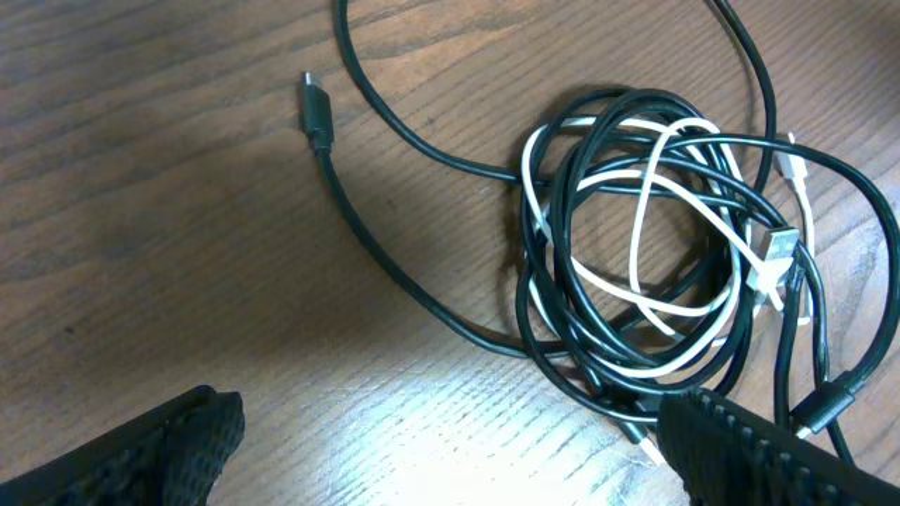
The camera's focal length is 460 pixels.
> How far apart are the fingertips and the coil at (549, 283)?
About 8.5 cm from the coil at (549, 283).
